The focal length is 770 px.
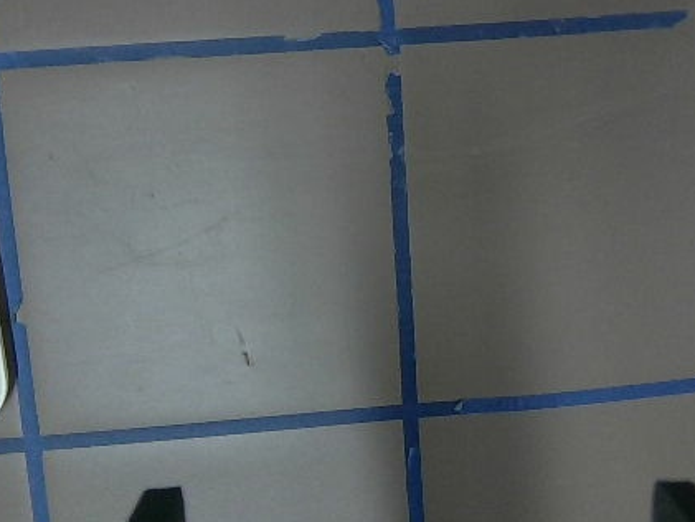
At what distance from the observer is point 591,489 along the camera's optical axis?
0.523 meters

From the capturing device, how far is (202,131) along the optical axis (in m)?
0.465

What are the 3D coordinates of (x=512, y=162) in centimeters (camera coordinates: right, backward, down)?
(10.4, -47.8, -6.2)

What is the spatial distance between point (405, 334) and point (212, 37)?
22.1cm

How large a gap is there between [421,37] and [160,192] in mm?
186

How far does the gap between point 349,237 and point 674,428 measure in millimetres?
256

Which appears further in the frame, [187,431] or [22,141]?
[187,431]

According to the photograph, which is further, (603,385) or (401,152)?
(603,385)

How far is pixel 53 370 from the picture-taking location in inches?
19.22

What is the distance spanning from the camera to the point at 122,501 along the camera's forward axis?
507 mm

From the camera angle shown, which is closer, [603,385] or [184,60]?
[184,60]

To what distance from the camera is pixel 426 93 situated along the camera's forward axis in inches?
18.39

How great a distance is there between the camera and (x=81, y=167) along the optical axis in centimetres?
46.5

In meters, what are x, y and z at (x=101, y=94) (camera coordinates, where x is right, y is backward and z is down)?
(-0.148, -0.458, -0.100)

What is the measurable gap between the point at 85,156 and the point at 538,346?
1.019ft

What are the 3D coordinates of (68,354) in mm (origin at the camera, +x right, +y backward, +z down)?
(-175, -487, 59)

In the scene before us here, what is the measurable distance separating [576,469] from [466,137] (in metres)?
0.236

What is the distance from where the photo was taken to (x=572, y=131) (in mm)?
476

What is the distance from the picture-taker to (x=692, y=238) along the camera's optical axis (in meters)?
0.494

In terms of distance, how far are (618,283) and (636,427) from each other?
0.328 ft

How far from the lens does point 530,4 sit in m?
0.460
